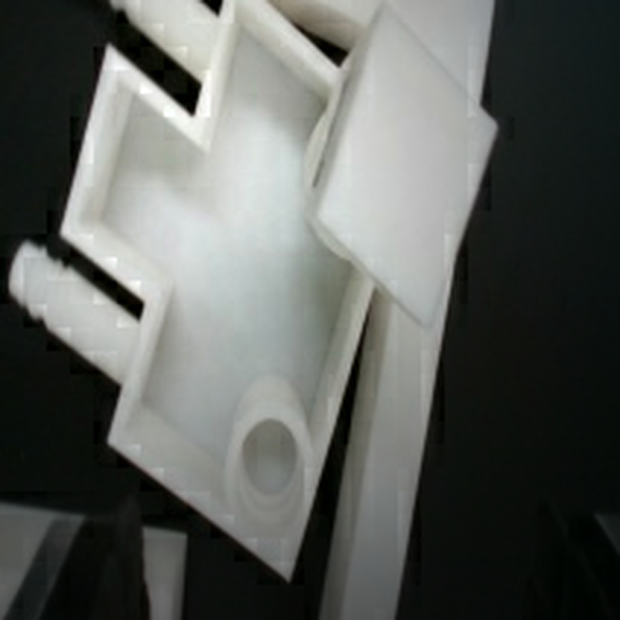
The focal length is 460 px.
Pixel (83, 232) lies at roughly 15.8 cm from the camera.
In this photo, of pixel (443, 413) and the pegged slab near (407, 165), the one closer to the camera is the pegged slab near (407, 165).
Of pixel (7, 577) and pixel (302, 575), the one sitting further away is pixel (302, 575).
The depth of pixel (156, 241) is 18.3 cm.
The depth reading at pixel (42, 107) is 17.6 cm.
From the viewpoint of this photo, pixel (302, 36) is 17.6 cm away.
